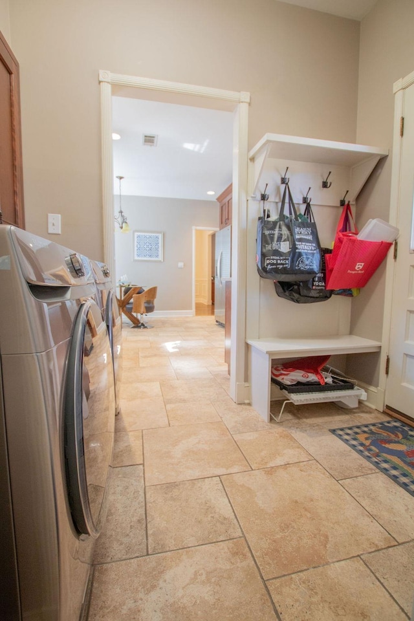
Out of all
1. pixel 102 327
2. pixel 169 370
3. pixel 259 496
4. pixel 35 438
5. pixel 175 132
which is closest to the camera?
pixel 35 438

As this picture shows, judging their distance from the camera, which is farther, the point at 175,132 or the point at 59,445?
the point at 175,132

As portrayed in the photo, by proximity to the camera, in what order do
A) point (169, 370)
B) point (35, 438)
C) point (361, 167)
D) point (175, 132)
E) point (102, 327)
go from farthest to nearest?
point (175, 132), point (169, 370), point (361, 167), point (102, 327), point (35, 438)

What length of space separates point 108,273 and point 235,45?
178 centimetres

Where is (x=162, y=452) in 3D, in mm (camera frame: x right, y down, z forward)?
(-236, 757, 1580)

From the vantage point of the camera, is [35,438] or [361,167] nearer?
[35,438]

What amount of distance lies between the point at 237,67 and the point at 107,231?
1.44 metres

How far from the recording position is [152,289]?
5066mm

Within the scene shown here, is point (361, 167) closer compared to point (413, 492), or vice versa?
point (413, 492)

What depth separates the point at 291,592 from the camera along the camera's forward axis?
2.87 ft

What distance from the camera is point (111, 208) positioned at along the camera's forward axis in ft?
6.22

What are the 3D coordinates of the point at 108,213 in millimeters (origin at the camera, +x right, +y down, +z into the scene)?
(-621, -617, 1878)

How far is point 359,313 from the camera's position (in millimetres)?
2281

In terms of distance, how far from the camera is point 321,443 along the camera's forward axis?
1.67 meters

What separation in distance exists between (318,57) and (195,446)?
277cm

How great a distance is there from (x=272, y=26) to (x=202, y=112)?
1.23m

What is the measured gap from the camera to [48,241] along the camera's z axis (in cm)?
56

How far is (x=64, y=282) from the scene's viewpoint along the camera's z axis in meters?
0.57

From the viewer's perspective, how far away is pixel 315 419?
1979 mm

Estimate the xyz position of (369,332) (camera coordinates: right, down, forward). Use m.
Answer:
(1.20, 0.16, 2.19)

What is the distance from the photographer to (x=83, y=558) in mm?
650

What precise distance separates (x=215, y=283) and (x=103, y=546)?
16.4 ft

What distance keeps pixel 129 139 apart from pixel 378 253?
347 centimetres
